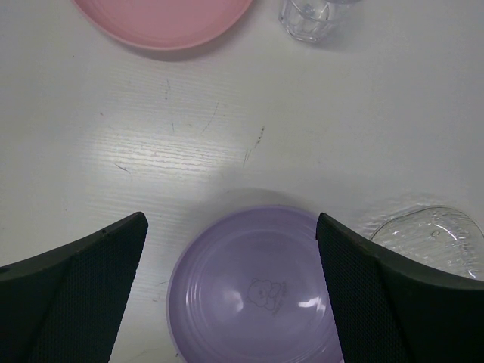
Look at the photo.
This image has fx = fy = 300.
Q1. Project the fingertip-to-pink plate at pixel [148, 24] vector onto the approach axis: how long is it in mm?
A1. 231 millimetres ahead.

Q2. Estimate the distance between the camera and the purple plate at pixel [247, 299]. In mm, please.
A2. Roughly 310 millimetres.

Q3. need to line the fingers up with the pink plate at pixel [148, 24], which way, left or right?
A3. The pink plate at pixel [148, 24]? left.

Q4. From the wrist camera, does the purple plate at pixel [247, 299] show up left or right of the gripper?
A4. Right, judging by the image.

